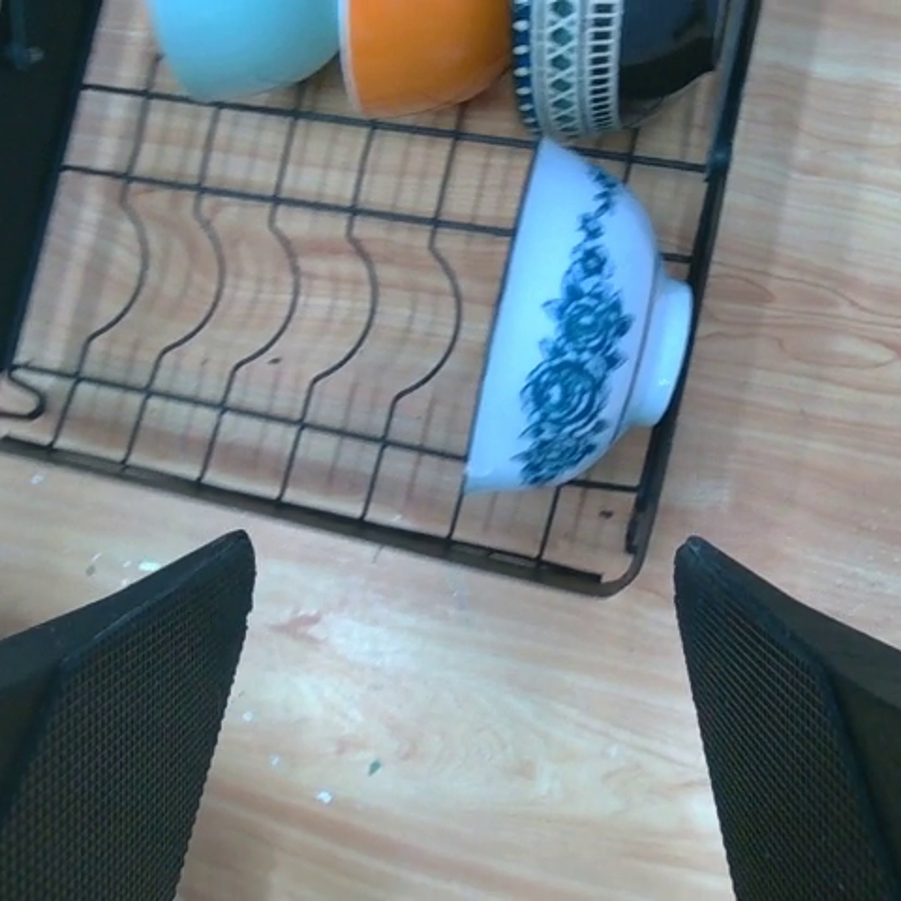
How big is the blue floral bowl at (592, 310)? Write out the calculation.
Real size ≈ 9.0 cm
Edges: (556, 483), (624, 187)
Size in pixels = √((624 - 556)² + (483 - 187)²) = 304 px
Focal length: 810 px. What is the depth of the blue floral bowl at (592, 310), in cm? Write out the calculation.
Depth = focal length × real size / size in pixels = 810 × 9.0 / 304 = 24.0 cm
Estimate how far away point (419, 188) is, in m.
0.348
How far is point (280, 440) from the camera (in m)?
0.350
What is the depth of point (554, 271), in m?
0.214
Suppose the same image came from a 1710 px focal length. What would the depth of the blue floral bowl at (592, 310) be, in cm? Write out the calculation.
Depth = focal length × real size / size in pixels = 1710 × 9.0 / 304 = 50.6 cm
